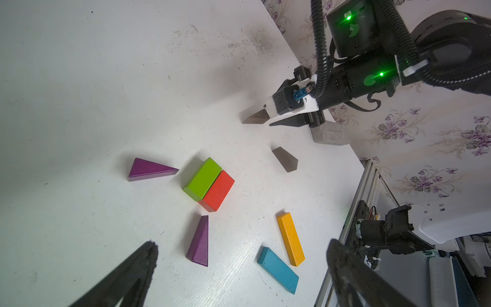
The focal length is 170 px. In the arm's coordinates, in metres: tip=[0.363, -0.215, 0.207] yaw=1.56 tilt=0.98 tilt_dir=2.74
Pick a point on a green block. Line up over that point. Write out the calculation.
Green block: at (198, 186)
Going straight down, the gripper lands at: (176, 237)
Gap right in the image ~ 0.017 m
Gap up in the image ~ 0.068 m
Image right, in the arm's axes = (cos(yaw), sin(yaw)) = (cos(1.56), sin(1.56)) = (0.011, 1.000)
Image up, in the arm's axes = (-sin(yaw), cos(yaw)) = (-1.000, 0.011)
Move = gap right * image right + gap up * image up = 0.017 * (0.011, 1.000) + 0.068 * (-1.000, 0.011) = (-0.068, 0.018) m
Goal = tip + move = (0.363, -0.215) + (-0.068, 0.018) = (0.295, -0.197) m
Length of the move = sqrt((-0.068)**2 + 0.018**2) = 0.070 m
Lined up before the move (within 0.02 m)? 0.070 >= 0.02, so no
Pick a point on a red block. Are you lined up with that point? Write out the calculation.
Red block: at (220, 188)
Going straight down, the gripper lands at: (176, 237)
Gap right in the image ~ 0.055 m
Gap up in the image ~ 0.069 m
Image right, in the arm's axes = (cos(yaw), sin(yaw)) = (cos(1.56), sin(1.56)) = (0.011, 1.000)
Image up, in the arm's axes = (-sin(yaw), cos(yaw)) = (-1.000, 0.011)
Move = gap right * image right + gap up * image up = 0.055 * (0.011, 1.000) + 0.069 * (-1.000, 0.011) = (-0.068, 0.056) m
Goal = tip + move = (0.363, -0.215) + (-0.068, 0.056) = (0.295, -0.159) m
Length of the move = sqrt((-0.068)**2 + 0.056**2) = 0.088 m
Lined up (within 0.02 m)? 0.088 >= 0.02, so no
